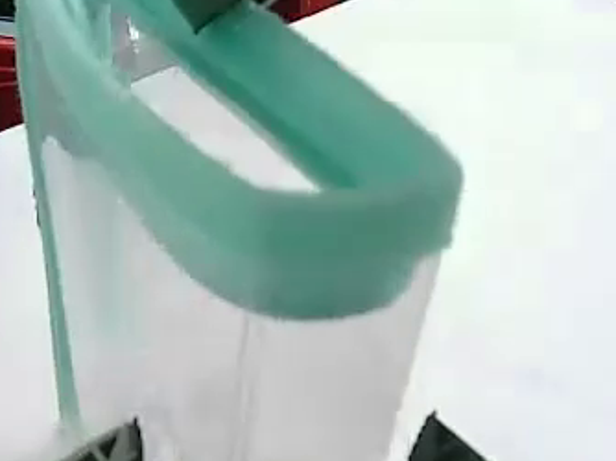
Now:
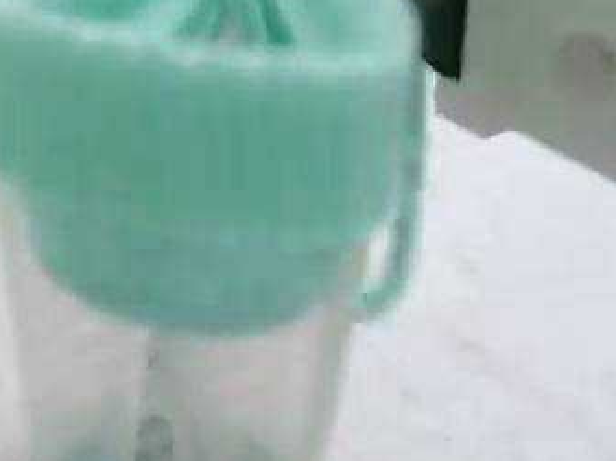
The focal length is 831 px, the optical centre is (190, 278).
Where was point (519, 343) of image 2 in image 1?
hidden
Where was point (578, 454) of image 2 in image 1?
out of view
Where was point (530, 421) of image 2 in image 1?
out of view
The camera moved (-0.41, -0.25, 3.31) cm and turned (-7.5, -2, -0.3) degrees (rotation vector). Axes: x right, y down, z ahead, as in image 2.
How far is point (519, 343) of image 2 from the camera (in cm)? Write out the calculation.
Match in image 1: hidden, so can't triangulate
Depth ≈ 28.8 cm
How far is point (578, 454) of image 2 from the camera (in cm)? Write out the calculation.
Match in image 1: out of view, so can't triangulate
Depth ≈ 25.8 cm
